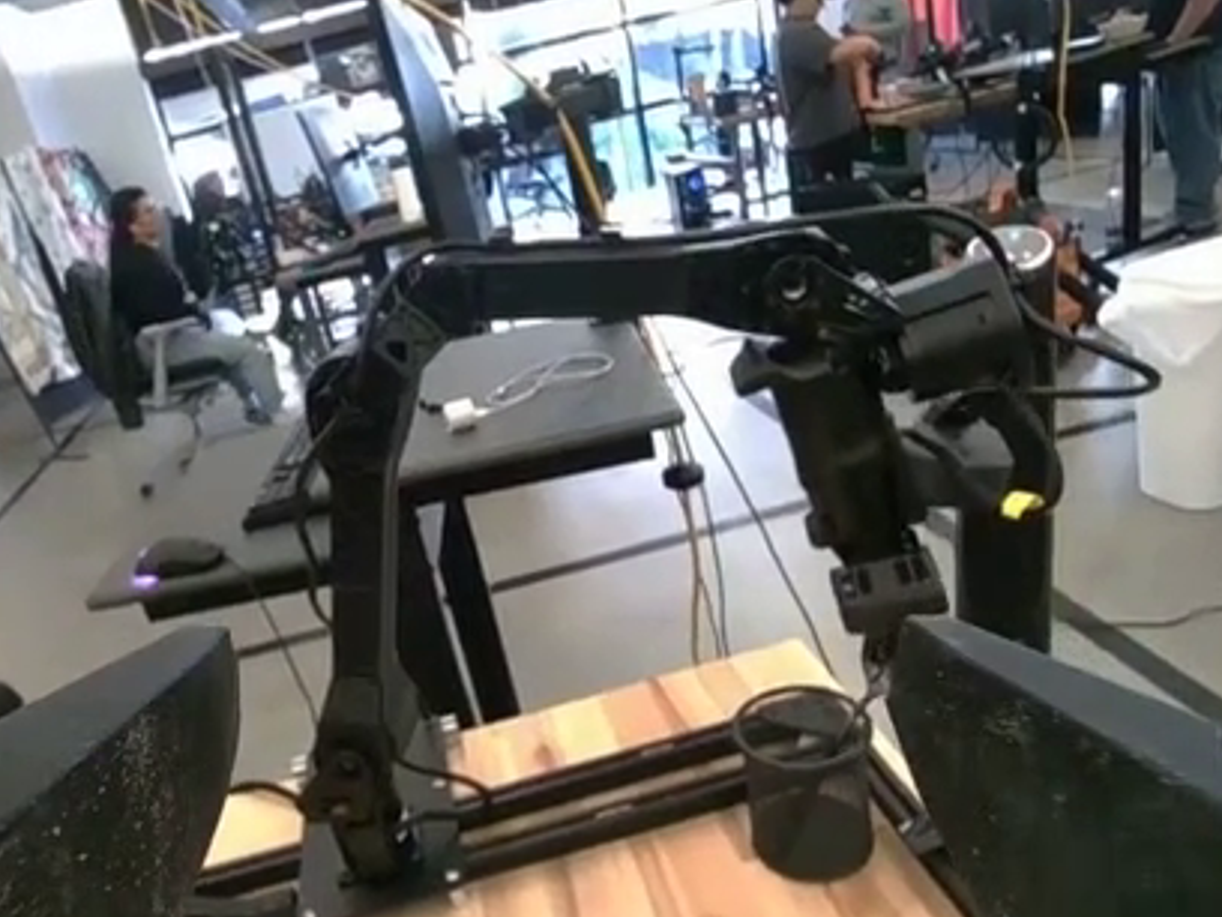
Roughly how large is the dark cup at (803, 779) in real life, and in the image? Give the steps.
Physical size ≈ 13.3 cm
Opposite edges: (801, 687), (806, 879)
Size in pixels = sqrt((806 - 801)^2 + (879 - 687)^2) = 192 px
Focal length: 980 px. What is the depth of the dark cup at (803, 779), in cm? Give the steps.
Distance = focal length * physical size / size in pixels = 980 * 13.3 / 192 = 67.9 cm
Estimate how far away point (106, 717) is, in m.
0.079
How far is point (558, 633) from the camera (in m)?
2.690
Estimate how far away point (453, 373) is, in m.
1.493
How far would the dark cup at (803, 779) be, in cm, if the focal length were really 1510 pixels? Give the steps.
Distance = focal length * physical size / size in pixels = 1510 * 13.3 / 192 = 104.6 cm
